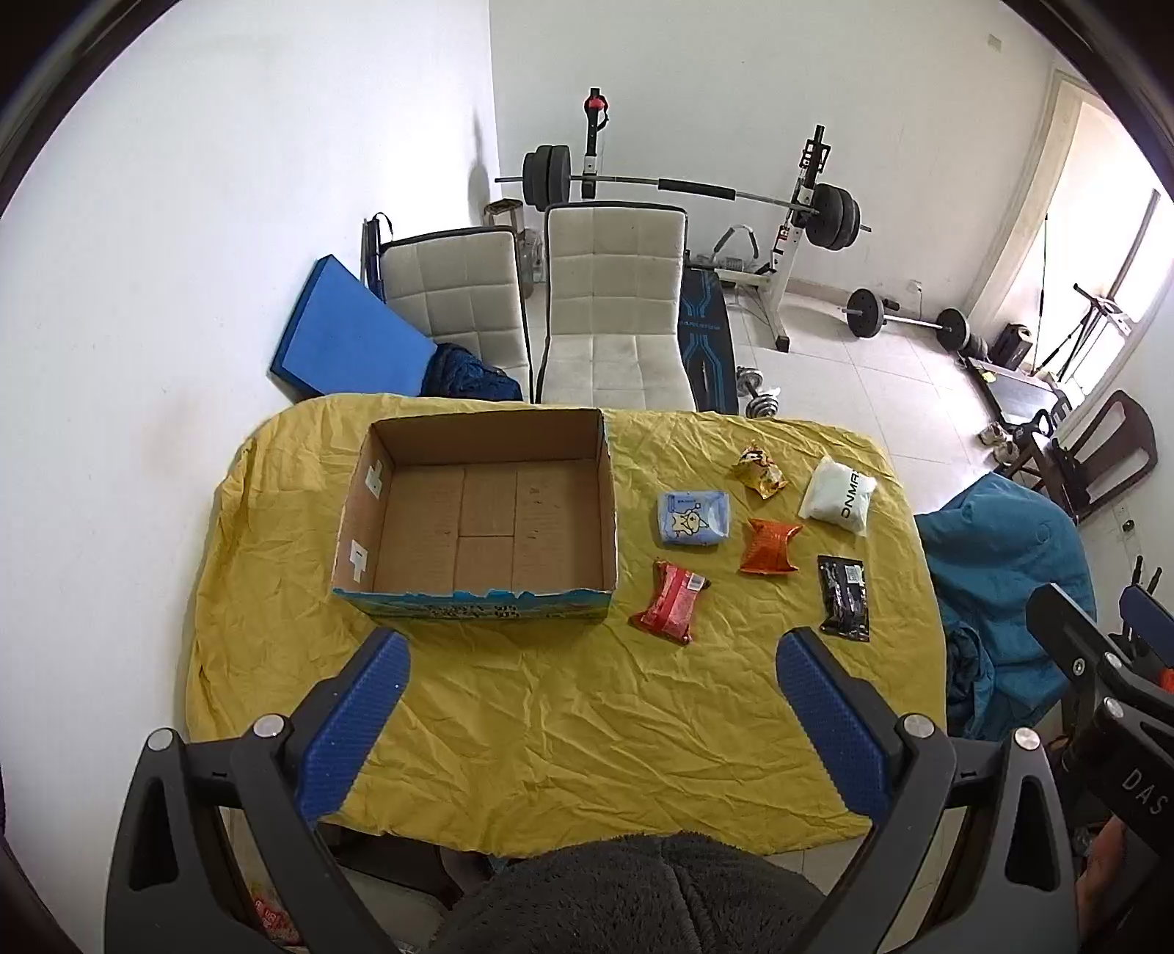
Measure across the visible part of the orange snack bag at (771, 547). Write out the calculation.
Real span ≈ 7.1 cm
Edge pixels: (768, 574), (775, 522)
Span in pixels = √((775 - 768)² + (574 - 522)²) = 52 px
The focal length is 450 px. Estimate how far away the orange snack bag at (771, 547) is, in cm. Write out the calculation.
Depth = focal length · real span / span in pixels = 450 · 7.1 / 52 = 61.4 cm
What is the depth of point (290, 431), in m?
0.667
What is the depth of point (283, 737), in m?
0.068
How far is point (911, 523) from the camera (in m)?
0.612
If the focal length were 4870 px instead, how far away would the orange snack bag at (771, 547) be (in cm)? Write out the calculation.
Depth = focal length · real span / span in pixels = 4870 · 7.1 / 52 = 664.9 cm
